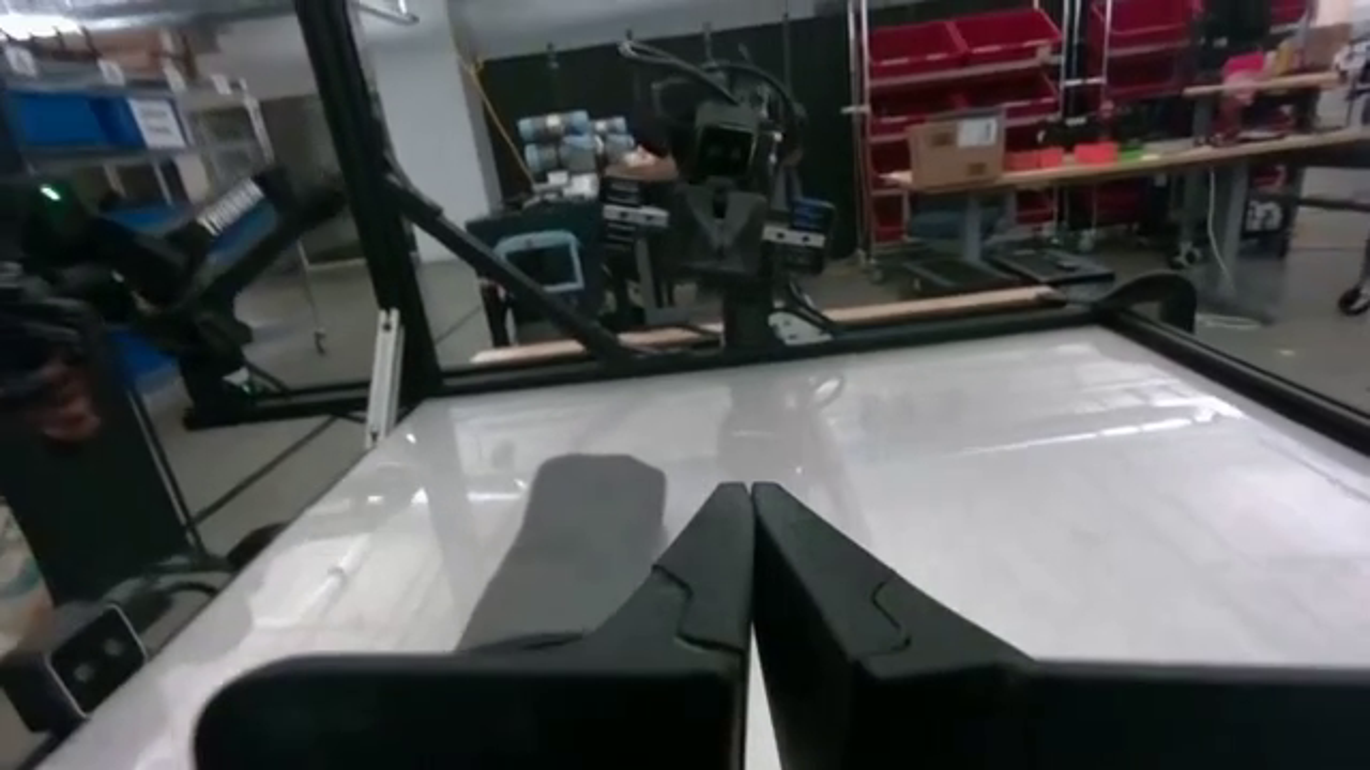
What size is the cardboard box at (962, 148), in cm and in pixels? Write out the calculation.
Real size ≈ 31.9 cm
Opposite edges: (911, 156), (1004, 143)
Apparent size = √((1004 − 911)² + (156 − 143)²) = 94 px
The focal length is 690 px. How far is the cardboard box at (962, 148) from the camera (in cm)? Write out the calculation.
Distance from the camera = focal length × real size ÷ apparent size = 690 × 31.9 ÷ 94 = 234.2 cm
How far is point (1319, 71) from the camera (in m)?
2.925
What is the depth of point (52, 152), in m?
2.957
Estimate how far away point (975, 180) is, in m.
2.493
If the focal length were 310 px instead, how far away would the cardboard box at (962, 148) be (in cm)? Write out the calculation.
Distance from the camera = focal length × real size ÷ apparent size = 310 × 31.9 ÷ 94 = 105.2 cm
